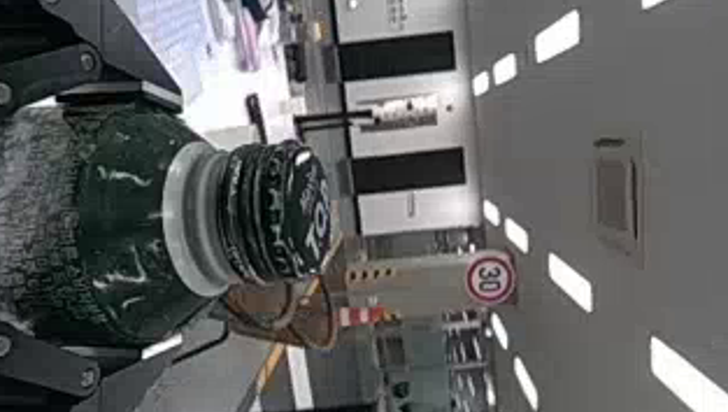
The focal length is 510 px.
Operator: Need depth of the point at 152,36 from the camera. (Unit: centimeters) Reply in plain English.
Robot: The point at 152,36 sits 84.8 cm from the camera.
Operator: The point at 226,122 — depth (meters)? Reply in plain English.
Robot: From the lens, the point at 226,122 is about 1.208 m away.
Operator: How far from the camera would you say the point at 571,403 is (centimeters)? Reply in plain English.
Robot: Measured from the camera, the point at 571,403 is 524.5 cm away.
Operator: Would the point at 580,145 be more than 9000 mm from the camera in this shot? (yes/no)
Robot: No
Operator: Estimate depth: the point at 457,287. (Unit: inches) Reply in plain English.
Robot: The range from the camera to the point at 457,287 is 231.4 in.
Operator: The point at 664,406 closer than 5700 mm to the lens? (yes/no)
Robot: Yes
